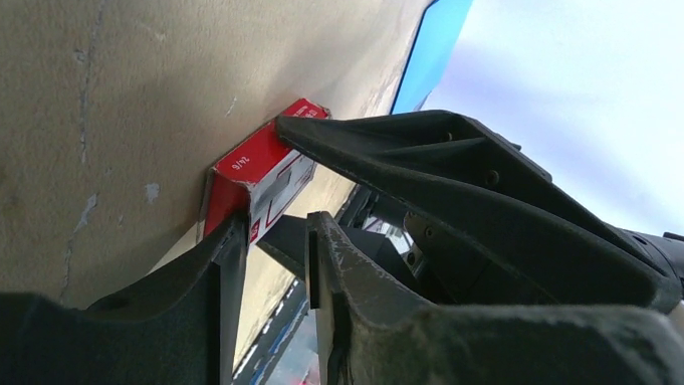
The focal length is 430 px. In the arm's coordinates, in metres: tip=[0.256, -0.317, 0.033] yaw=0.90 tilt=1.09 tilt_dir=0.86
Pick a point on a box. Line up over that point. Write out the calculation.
Box: at (258, 178)
Spot straight below the gripper: (223, 193)
Error right in the picture: about 0.003 m
Error up in the picture: about 0.015 m
Picture right, in the arm's axes = (cos(yaw), sin(yaw)) = (cos(0.90), sin(0.90)) = (0.622, 0.783)
Picture up, in the arm's axes = (-sin(yaw), cos(yaw)) = (-0.783, 0.622)
Move = error right * picture right + error up * picture up = 0.003 * (0.622, 0.783) + 0.015 * (-0.783, 0.622) = (-0.010, 0.012) m
Target = tip + move = (0.256, -0.317) + (-0.010, 0.012) = (0.246, -0.305) m
Length of the move = sqrt((-0.010)^2 + 0.012^2) = 0.016 m
Lined up already (within 0.02 m)? 0.016 < 0.02, so yes
